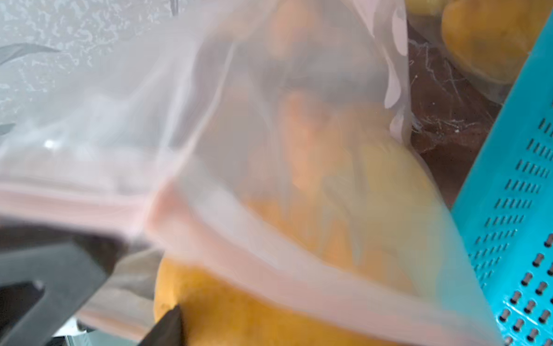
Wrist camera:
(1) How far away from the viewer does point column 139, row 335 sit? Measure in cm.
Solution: Approx. 12.7 centimeters.
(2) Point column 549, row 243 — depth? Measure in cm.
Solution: Approx. 20.8 centimeters.
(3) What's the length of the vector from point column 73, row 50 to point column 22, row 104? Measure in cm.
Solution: Approx. 10.7 centimeters.
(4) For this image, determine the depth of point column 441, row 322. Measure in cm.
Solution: Approx. 7.8 centimeters.
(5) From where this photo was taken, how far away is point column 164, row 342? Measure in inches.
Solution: Approx. 3.3 inches.
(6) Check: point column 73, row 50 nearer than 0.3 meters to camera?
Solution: Nope.
